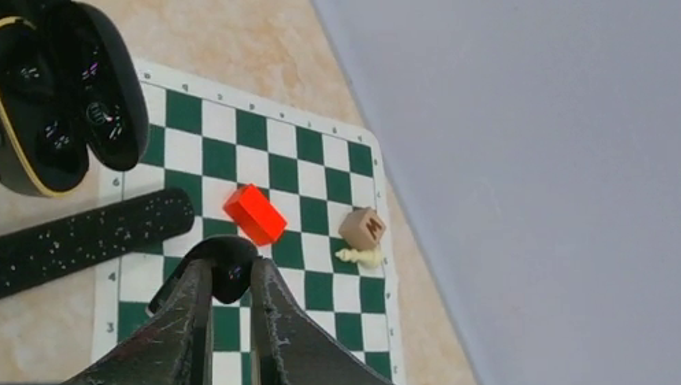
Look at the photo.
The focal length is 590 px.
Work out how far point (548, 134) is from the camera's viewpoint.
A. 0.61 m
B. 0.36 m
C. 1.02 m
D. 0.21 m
A
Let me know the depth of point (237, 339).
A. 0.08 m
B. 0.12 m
B
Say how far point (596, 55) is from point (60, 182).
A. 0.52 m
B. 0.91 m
A
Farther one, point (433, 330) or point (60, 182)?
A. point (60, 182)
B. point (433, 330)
B
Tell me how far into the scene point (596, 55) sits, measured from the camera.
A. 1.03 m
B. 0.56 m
B
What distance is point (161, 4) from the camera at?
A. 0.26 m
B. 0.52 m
B
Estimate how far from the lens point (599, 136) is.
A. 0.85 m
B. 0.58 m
B
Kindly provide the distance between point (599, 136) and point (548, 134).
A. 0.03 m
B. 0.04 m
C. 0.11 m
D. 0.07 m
B
